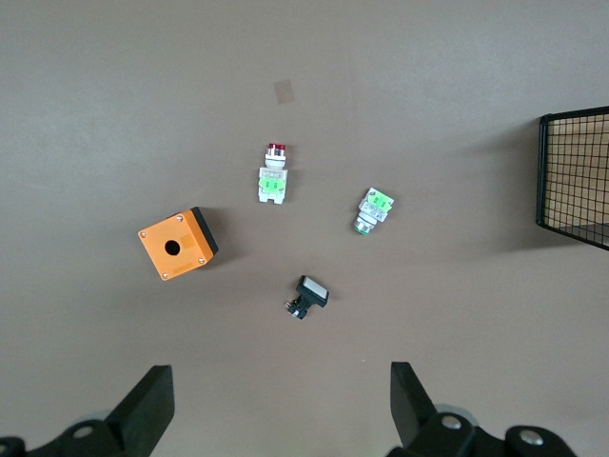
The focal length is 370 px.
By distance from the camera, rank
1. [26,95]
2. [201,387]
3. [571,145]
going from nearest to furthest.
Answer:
1. [571,145]
2. [26,95]
3. [201,387]

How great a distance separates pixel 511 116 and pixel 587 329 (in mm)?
358

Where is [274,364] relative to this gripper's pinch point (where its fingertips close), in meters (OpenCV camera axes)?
(-0.044, 0.155, 0.443)

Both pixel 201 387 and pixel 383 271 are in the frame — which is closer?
pixel 383 271

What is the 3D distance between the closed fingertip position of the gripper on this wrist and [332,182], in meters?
0.398

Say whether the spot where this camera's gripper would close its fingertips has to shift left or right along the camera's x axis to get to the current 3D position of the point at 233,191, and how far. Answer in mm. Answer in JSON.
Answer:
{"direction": "left", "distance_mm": 99}

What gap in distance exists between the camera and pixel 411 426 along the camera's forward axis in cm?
11.9

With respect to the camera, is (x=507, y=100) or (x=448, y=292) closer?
(x=507, y=100)

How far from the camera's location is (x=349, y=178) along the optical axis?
1.752 feet

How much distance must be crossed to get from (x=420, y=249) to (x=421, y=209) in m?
0.061

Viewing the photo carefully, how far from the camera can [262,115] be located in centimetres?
51.8

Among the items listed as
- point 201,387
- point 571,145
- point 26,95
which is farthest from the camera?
point 201,387

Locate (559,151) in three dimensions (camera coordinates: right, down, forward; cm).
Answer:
(34.2, -10.9, 49.5)

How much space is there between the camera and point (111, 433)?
105mm

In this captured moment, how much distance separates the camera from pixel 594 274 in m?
0.556

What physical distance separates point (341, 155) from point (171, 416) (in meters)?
0.434

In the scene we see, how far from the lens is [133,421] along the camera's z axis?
11.6 cm

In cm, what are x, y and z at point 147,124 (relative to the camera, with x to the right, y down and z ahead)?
(-22.8, -15.5, 52.5)

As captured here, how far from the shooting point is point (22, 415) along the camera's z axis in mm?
644

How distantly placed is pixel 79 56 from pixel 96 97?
5.7cm

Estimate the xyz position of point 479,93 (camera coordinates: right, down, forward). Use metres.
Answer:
(0.235, -0.190, 0.502)

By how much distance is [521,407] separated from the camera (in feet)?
2.006

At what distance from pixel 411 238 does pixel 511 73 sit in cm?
26.1

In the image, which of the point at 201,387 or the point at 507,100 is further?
the point at 201,387

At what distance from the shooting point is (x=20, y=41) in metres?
0.505

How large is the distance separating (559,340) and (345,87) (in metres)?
0.515

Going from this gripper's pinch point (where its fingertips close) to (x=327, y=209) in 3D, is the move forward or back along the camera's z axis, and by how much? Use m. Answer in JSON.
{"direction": "forward", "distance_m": 0.381}
